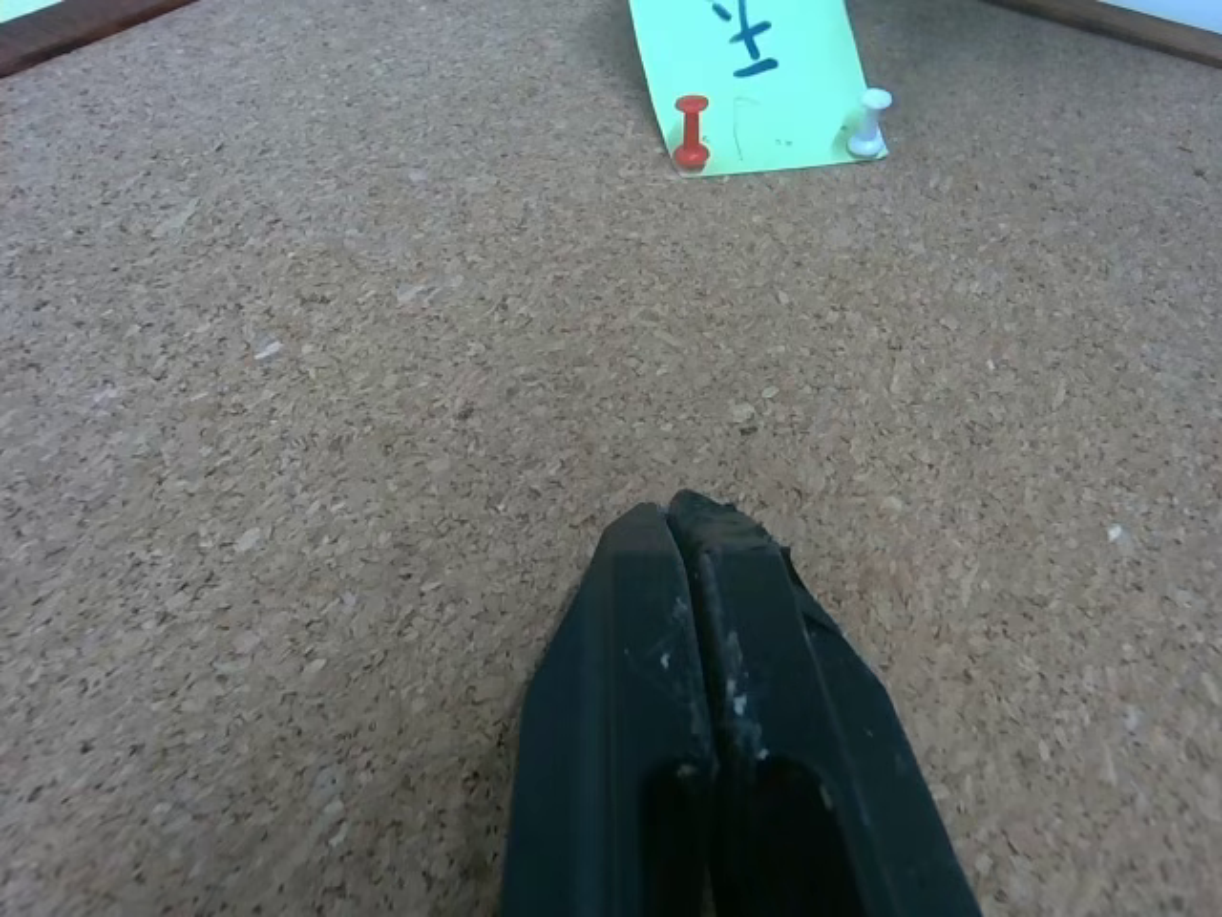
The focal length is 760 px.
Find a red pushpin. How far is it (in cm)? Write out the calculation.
Position in the image: (692, 130)
Endpoints: (692, 96), (692, 170)
Apparent size = 170 - 96 = 74 px
Real size ~ 1.5 cm
Distance from the camera = focal length * real size / apparent size = 760 * 1.5 / 74 = 15.4 cm
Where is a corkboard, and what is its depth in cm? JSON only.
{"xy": [346, 440], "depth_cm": 11.2}
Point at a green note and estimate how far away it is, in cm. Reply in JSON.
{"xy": [749, 81], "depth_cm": 17.6}
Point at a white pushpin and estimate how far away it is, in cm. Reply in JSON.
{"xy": [869, 125], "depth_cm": 16.5}
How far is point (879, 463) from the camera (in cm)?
11.7
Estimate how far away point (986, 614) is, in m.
0.102
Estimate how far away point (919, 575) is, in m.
0.105
